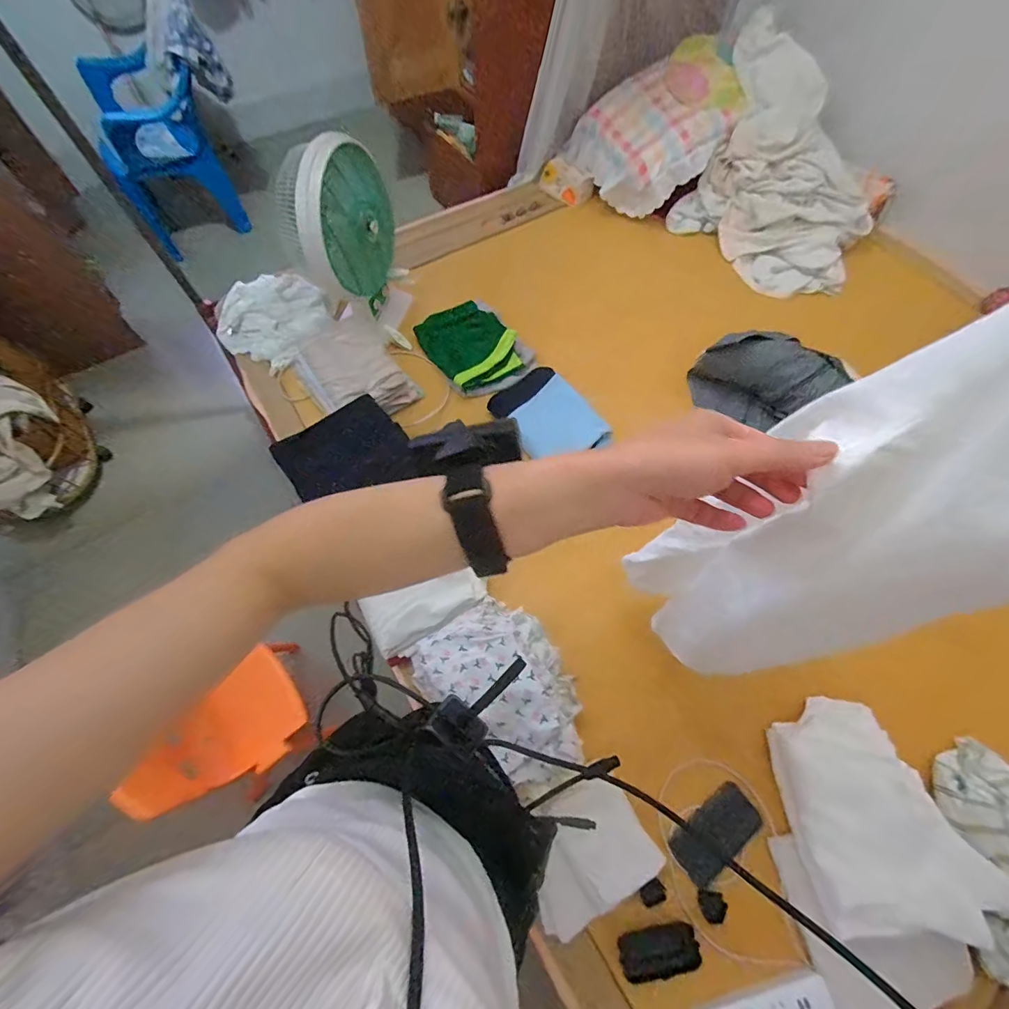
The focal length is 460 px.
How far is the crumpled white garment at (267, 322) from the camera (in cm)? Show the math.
Edge pixels: (304, 277), (233, 355)
Actual span ≈ 28.0 cm
Span in the image = √((304 − 233)² + (355 − 277)²) = 105 px
Distance from the camera = focal length × actual span / span in the image = 460 × 28.0 / 105 = 122.7 cm
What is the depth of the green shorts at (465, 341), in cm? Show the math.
Edge pixels: (446, 309), (500, 388)
Actual span ≈ 23.7 cm
Span in the image = √((500 − 446)² + (388 − 309)²) = 96 px
Distance from the camera = focal length × actual span / span in the image = 460 × 23.7 / 96 = 113.6 cm
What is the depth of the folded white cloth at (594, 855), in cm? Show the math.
Edge pixels: (540, 923), (659, 848)
Actual span ≈ 21.2 cm
Span in the image = √((659 − 540)² + (923 − 848)²) = 141 px
Distance from the camera = focal length × actual span / span in the image = 460 × 21.2 / 141 = 69.2 cm
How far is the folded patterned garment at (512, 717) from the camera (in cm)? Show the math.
Edge pixels: (457, 616), (557, 773)
Actual span ≈ 30.5 cm
Span in the image = √((557 − 457)² + (773 − 616)²) = 186 px
Distance from the camera = focal length × actual span / span in the image = 460 × 30.5 / 186 = 75.4 cm
